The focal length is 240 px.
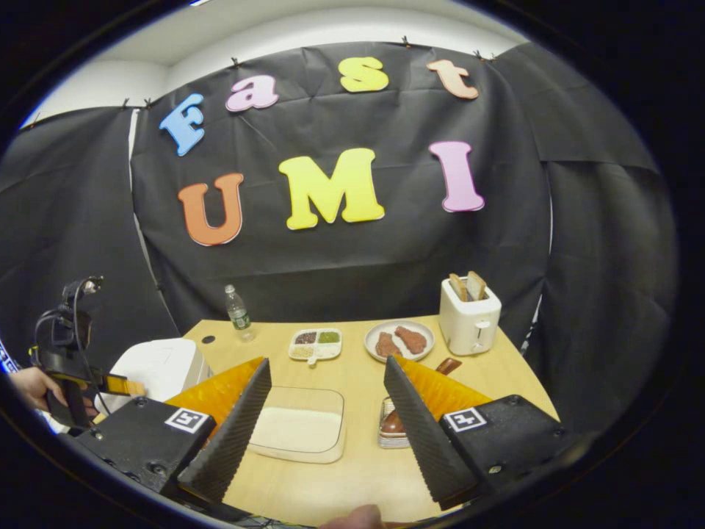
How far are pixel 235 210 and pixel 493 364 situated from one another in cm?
104.0

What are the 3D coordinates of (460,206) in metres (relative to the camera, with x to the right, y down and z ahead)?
(0.407, -0.241, 0.789)

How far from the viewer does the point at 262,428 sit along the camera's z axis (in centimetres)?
35.4

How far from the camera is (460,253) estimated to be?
0.824 metres

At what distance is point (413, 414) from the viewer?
8.3 cm

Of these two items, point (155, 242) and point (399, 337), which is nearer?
point (399, 337)

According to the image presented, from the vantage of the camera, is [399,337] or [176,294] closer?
[399,337]

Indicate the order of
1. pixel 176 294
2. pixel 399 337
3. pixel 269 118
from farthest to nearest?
pixel 176 294, pixel 269 118, pixel 399 337

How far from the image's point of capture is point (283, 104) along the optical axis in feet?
2.373

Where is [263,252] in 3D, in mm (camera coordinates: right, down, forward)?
(-345, -55, 868)

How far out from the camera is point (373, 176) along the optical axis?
796 millimetres

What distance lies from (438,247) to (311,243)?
1.540ft

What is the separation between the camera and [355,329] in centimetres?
75.2

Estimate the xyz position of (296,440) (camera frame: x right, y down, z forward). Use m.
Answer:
(-0.096, 0.391, 0.328)

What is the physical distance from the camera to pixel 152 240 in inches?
31.14

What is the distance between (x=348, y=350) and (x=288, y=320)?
15.07 inches

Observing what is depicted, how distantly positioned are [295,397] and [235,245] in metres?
0.690

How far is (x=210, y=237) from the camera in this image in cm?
83.4

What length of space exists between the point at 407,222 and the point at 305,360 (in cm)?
61.7

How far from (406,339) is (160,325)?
110.6cm

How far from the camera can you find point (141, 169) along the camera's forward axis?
27.12 inches

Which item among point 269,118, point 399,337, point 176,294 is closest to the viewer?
point 399,337
